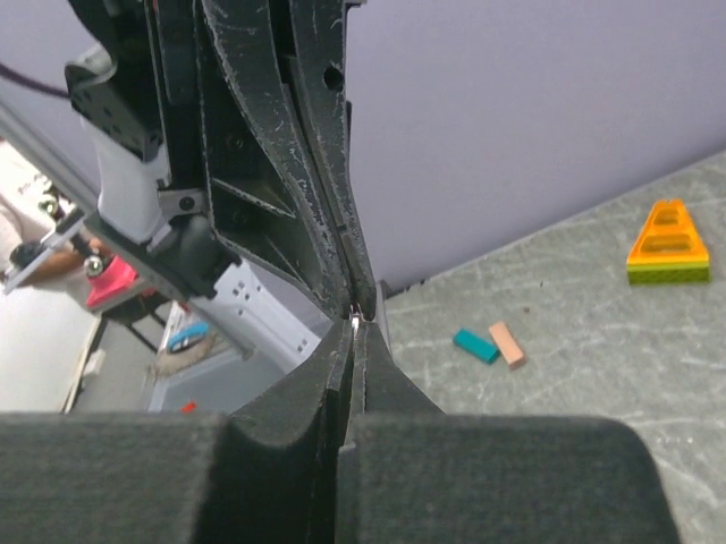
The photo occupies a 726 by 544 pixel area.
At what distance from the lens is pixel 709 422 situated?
52.0cm

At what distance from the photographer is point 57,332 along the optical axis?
2807mm

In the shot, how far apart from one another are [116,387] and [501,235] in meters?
2.39

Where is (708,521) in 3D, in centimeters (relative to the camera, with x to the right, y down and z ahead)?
(33.5, 24.2, 46.5)

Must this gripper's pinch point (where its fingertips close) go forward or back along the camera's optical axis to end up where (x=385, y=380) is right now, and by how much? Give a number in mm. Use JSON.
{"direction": "back", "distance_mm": 53}

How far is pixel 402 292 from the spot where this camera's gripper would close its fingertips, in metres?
0.75

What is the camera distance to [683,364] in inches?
22.58

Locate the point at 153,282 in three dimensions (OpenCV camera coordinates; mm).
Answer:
(-215, 11, 510)

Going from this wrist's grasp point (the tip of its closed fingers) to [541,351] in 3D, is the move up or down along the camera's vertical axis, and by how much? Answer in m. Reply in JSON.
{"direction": "down", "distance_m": 0.093}

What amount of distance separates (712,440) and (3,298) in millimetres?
3103

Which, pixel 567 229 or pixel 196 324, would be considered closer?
pixel 567 229

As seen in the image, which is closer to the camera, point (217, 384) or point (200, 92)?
point (200, 92)

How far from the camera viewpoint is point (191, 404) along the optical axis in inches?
37.97

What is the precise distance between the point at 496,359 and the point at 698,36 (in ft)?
1.80

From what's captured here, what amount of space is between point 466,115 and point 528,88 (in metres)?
0.10

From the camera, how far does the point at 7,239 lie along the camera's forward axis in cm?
124.9

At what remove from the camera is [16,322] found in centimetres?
261.5

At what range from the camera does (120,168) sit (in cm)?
36.2

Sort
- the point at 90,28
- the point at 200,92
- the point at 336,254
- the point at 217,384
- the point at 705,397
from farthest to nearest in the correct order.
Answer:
the point at 217,384
the point at 705,397
the point at 90,28
the point at 200,92
the point at 336,254

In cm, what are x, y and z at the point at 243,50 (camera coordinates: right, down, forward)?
(-3.7, -6.9, 15.3)

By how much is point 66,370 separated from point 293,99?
10.159 ft

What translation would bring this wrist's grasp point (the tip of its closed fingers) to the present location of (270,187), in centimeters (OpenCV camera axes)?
(-3.1, -4.9, 3.0)

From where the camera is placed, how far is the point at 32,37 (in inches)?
24.63

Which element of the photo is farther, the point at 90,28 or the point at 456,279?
the point at 456,279

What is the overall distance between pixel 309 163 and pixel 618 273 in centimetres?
67.5

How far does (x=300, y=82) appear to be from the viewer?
161 mm

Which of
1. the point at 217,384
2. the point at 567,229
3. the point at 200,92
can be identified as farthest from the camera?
the point at 217,384
